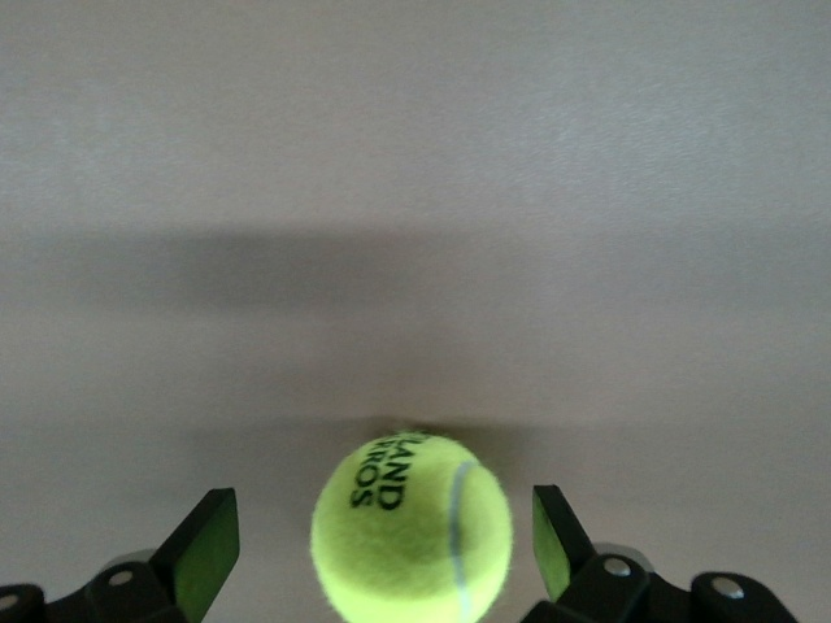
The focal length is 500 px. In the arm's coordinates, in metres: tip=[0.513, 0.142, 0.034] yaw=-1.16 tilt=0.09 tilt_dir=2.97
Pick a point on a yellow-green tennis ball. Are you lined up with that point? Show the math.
Yellow-green tennis ball: pixel (413, 532)
Going straight down, the gripper lands at: (385, 496)
Offset right in the picture ~ 0.011 m
Offset up in the picture ~ 0.000 m
Picture right, in the arm's axes = (cos(yaw), sin(yaw)) = (cos(-1.16), sin(-1.16)) = (0.399, -0.917)
Picture up, in the arm's axes = (-sin(yaw), cos(yaw)) = (0.917, 0.399)
Move = offset right * picture right + offset up * picture up = 0.011 * (0.399, -0.917) + 0.000 * (0.917, 0.399) = (0.004, -0.010) m
Target = tip + move = (0.513, 0.142) + (0.004, -0.010) = (0.517, 0.132) m
Length of the move = sqrt(0.004**2 + (-0.010)**2) = 0.011 m
Lined up (within 0.02 m)? 0.011 < 0.02, so yes
